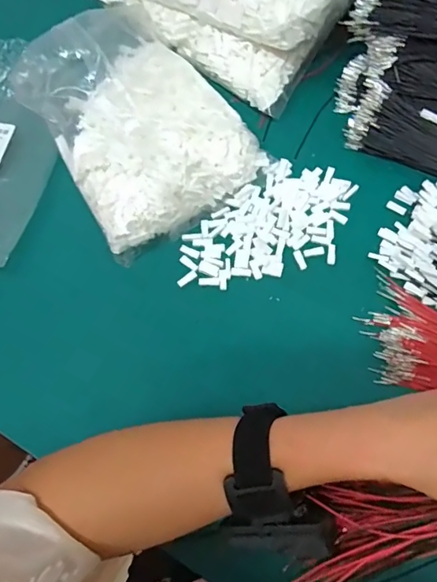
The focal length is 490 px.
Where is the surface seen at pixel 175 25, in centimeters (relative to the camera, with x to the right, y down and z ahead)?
(-4.5, -28.7, 54.0)

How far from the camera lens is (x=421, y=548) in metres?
0.276

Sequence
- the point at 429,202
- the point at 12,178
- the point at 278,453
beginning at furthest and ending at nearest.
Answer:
the point at 12,178
the point at 429,202
the point at 278,453

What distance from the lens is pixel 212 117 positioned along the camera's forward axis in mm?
488

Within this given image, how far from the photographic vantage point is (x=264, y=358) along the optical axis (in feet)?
1.456

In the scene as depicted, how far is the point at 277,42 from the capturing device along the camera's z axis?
18.63 inches

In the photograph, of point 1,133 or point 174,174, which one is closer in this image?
point 174,174

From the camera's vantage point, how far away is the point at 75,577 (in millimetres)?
266

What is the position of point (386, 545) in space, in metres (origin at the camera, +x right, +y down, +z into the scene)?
(0.100, 0.151, 0.277)

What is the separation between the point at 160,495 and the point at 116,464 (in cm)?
3.4

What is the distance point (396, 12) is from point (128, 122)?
0.880ft

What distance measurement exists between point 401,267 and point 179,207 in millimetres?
215

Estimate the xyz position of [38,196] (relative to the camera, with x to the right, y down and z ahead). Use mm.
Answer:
(-176, -93, 499)

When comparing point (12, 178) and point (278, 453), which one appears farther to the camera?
point (12, 178)

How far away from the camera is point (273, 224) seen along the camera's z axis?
47.7 centimetres

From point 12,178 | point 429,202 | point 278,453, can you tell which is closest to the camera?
point 278,453

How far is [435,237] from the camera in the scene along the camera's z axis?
0.434 meters

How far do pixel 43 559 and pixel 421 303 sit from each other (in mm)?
351

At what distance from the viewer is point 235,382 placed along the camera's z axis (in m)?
0.445

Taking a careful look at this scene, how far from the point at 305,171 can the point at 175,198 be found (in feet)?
0.455

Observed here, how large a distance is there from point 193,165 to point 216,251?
0.084 meters

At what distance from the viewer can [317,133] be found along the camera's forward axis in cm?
52.1

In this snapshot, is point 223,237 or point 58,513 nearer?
point 58,513
